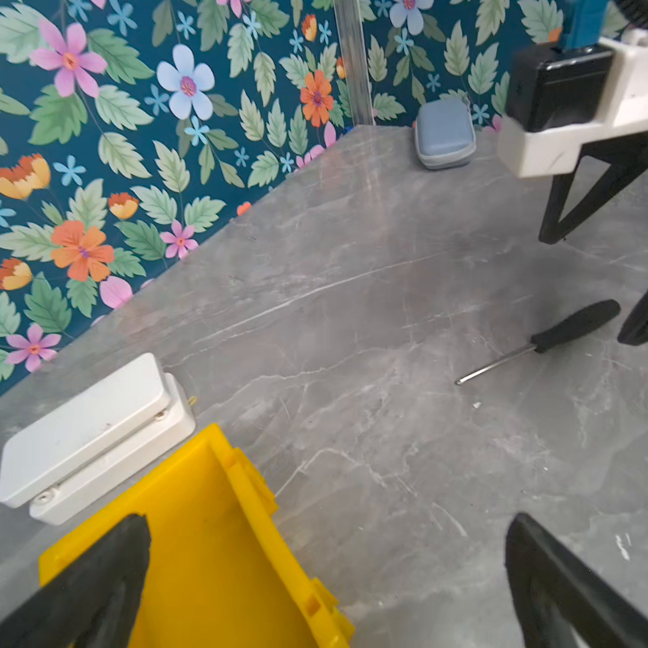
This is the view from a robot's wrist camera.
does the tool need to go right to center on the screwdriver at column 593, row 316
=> Yes
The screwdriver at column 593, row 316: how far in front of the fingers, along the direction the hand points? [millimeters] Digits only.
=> 214
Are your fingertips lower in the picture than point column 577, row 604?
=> No
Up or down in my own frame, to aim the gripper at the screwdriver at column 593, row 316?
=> down
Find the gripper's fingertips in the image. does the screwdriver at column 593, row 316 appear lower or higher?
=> Higher
